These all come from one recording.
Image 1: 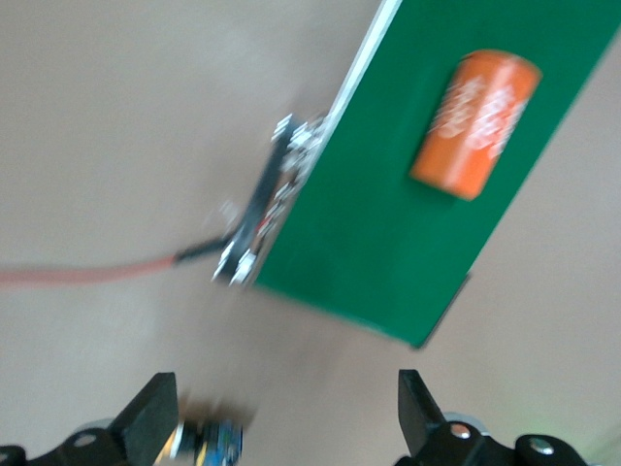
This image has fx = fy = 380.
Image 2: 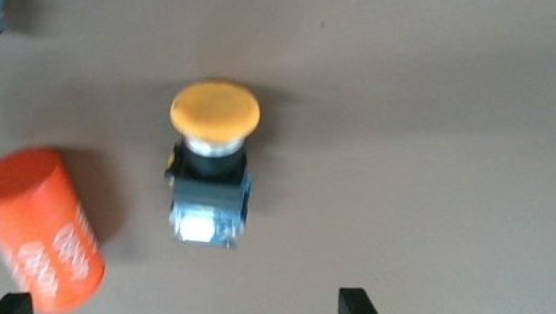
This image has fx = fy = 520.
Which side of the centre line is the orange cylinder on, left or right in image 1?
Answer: right
